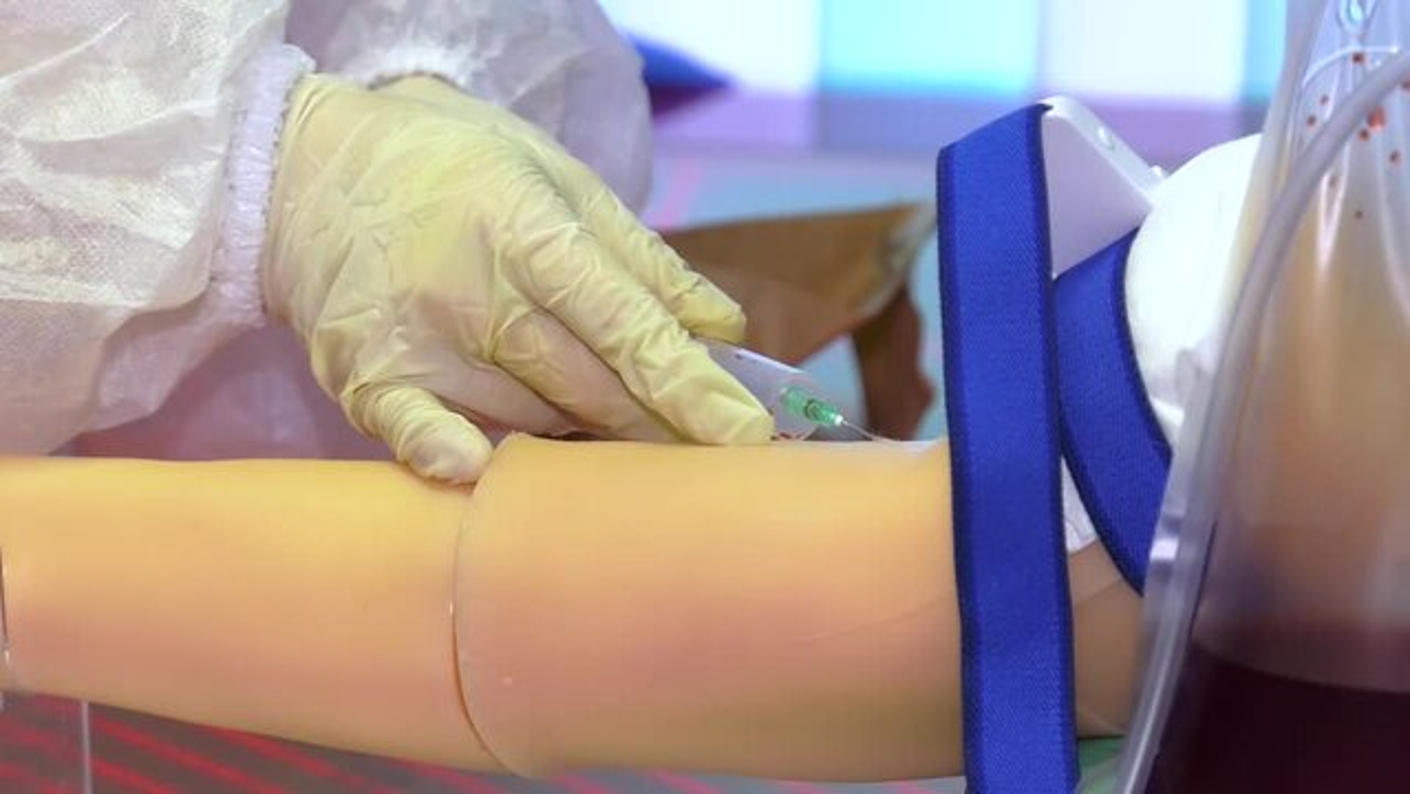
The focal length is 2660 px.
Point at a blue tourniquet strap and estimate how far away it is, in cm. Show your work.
Pixel: (1111, 413)
Opposite edges: (1088, 263), (1137, 589)
Apparent size = sqrt((1137 - 1088)**2 + (589 - 263)**2) = 330 px
Physical size ~ 8.6 cm
Distance from the camera = focal length * physical size / apparent size = 2660 * 8.6 / 330 = 69.3 cm
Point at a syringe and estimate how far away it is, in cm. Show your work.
Pixel: (782, 391)
Opposite edges: (700, 340), (874, 437)
Apparent size = sqrt((874 - 700)**2 + (437 - 340)**2) = 199 px
Physical size ~ 6.2 cm
Distance from the camera = focal length * physical size / apparent size = 2660 * 6.2 / 199 = 82.9 cm
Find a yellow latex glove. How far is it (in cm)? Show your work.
Pixel: (484, 283)
Opposite edges: (281, 168), (766, 437)
Apparent size = sqrt((766 - 281)**2 + (437 - 168)**2) = 555 px
Physical size ~ 17.0 cm
Distance from the camera = focal length * physical size / apparent size = 2660 * 17.0 / 555 = 81.5 cm
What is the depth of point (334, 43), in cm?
99.7
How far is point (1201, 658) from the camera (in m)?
0.644
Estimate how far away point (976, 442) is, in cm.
69.9
